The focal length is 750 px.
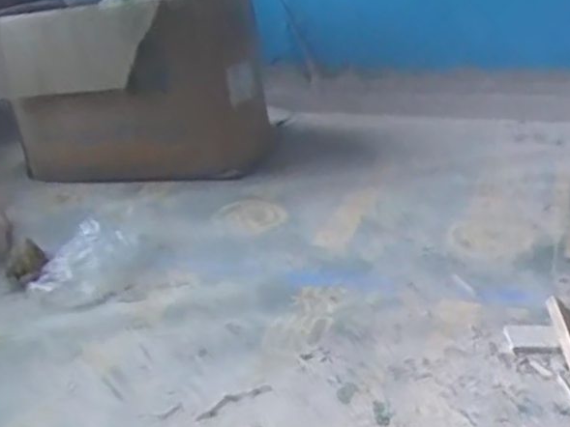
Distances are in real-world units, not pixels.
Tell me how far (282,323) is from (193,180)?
2.045ft

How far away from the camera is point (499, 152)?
72.85 inches

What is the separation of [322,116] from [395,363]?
108.9 centimetres

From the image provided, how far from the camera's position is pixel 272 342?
3.605 feet

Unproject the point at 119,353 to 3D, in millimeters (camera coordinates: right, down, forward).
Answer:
(-242, 204, 1090)

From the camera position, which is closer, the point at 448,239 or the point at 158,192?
the point at 448,239

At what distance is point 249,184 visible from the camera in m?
1.621

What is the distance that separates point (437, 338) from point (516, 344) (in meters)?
0.110

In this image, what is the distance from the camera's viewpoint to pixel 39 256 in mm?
1263

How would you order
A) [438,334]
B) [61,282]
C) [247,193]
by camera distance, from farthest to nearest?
[247,193] → [61,282] → [438,334]

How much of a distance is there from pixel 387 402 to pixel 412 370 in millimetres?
79

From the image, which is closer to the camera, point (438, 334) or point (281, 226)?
point (438, 334)

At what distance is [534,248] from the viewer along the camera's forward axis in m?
1.334

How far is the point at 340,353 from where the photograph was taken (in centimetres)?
106.1

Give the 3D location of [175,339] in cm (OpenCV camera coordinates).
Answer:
(-16.3, 18.9, 111.4)

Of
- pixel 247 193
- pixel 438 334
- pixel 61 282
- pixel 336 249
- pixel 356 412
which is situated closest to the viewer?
pixel 356 412

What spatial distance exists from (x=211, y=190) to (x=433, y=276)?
0.565 metres

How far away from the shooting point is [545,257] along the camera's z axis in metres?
1.292

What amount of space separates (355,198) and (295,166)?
19.6 centimetres

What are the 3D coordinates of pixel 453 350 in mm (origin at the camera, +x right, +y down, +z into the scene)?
(239, 194, 1052)

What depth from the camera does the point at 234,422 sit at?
92.4 centimetres

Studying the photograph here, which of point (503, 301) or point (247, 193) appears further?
point (247, 193)

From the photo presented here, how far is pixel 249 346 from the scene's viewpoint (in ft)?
3.565
